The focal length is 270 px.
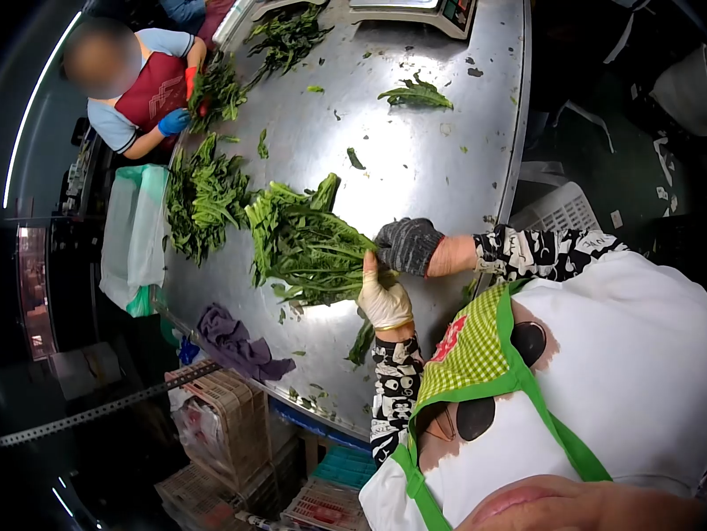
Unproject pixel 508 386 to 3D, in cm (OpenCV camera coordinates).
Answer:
(13.0, 10.2, 18.5)

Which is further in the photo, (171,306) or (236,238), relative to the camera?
(171,306)

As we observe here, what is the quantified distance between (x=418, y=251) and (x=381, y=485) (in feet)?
1.05

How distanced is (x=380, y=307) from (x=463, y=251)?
140 mm

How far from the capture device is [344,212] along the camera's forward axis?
1.927 ft

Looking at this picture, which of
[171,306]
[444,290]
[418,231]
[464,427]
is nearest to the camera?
[464,427]

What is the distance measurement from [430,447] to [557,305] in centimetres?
18.5

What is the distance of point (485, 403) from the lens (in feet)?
0.63

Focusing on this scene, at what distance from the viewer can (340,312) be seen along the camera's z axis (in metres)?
0.62

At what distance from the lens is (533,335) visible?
0.20 m

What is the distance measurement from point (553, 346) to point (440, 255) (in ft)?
0.66

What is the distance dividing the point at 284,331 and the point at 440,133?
587 millimetres

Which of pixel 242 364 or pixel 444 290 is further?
pixel 242 364

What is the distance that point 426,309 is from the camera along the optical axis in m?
0.53

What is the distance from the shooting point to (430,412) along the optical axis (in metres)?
0.25

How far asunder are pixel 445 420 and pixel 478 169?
460mm

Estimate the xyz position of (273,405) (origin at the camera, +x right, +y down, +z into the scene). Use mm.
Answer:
(-384, 652, 1117)

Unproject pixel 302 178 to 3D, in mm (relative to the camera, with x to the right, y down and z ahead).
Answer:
(-122, -206, 615)

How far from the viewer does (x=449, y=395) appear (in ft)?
0.73

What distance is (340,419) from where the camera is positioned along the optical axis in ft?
1.99

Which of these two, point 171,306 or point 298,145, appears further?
point 171,306

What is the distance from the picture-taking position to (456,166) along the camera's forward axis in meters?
0.50

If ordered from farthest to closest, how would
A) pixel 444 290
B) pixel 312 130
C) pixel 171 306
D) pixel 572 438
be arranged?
pixel 171 306
pixel 312 130
pixel 444 290
pixel 572 438
